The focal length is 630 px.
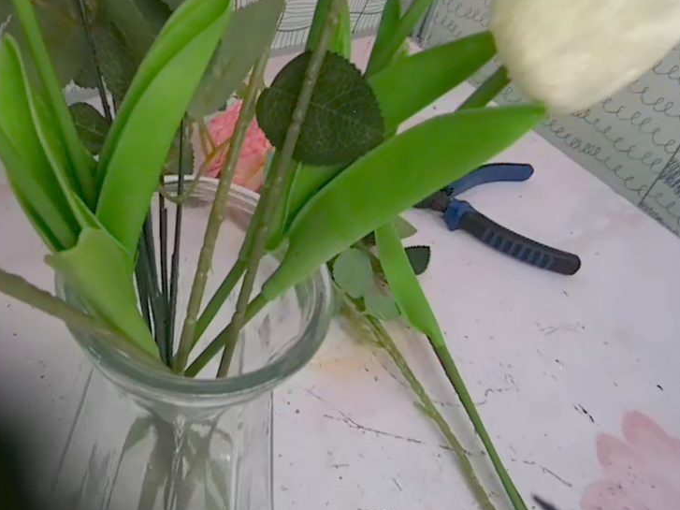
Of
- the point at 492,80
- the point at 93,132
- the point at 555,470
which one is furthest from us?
the point at 555,470

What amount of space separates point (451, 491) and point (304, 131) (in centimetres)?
25.5

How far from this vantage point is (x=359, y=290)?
435 millimetres

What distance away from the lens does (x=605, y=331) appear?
1.724 feet

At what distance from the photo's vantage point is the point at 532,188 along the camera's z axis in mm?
632

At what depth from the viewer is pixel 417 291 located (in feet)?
1.472

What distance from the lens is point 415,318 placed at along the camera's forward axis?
0.445m

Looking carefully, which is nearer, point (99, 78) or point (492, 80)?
point (492, 80)

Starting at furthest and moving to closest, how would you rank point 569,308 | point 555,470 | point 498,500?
1. point 569,308
2. point 555,470
3. point 498,500

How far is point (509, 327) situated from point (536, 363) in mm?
30

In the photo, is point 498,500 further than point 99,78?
Yes

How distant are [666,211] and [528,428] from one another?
37.9 centimetres

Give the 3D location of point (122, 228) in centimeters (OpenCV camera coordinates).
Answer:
(-7.0, -0.8, 19.2)

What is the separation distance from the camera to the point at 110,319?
17.7 cm

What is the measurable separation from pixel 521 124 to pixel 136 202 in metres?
0.111

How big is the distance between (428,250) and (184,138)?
13.12 inches

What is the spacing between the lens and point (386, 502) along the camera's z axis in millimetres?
377

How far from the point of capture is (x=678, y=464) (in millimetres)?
459

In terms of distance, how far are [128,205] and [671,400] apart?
438 mm

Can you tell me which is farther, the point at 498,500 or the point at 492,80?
the point at 498,500

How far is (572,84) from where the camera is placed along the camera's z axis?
154mm

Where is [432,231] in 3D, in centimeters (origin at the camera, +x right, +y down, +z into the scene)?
(7.2, -2.1, 54.8)

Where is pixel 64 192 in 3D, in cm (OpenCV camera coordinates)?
(-7.5, -1.6, 15.9)
